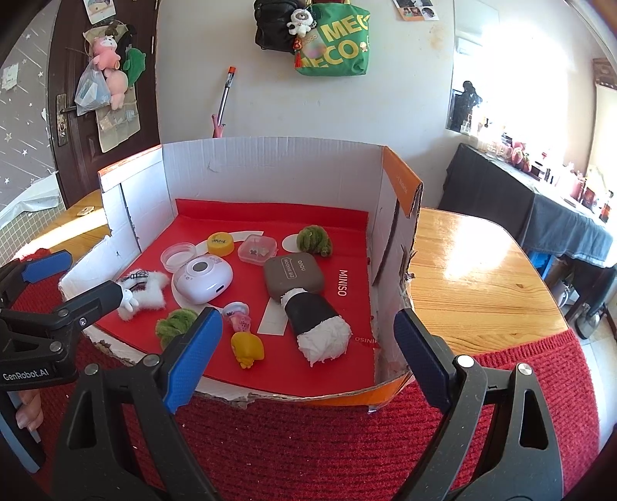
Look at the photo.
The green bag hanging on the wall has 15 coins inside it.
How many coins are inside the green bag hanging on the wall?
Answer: There are 15 coins inside the green bag.
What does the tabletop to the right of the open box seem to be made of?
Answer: The tabletop seems to be made of wood or a wood-look material.
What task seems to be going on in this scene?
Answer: Robot grippers seem to be set up to pick up or sort the small items in the open box.
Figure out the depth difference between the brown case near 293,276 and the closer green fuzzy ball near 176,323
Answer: Approx. 5.6 cm.
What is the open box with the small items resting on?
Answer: The open box is resting on a red textured cloth on the table.
